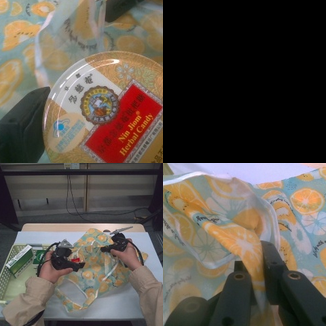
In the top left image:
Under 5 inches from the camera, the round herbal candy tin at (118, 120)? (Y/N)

Y.

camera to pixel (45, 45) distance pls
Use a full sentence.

The camera sees pixel (45, 45) at a depth of 5.9 inches.

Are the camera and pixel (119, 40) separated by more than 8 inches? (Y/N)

Y.

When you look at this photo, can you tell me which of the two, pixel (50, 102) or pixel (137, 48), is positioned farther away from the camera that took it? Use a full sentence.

Of the two, pixel (50, 102) and pixel (137, 48), the farther is pixel (137, 48).

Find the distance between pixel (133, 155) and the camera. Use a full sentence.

Seen from the camera, pixel (133, 155) lies at a depth of 2.5 inches.

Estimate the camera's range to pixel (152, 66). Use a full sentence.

From where the picture was taken, pixel (152, 66) is about 2.8 inches away.

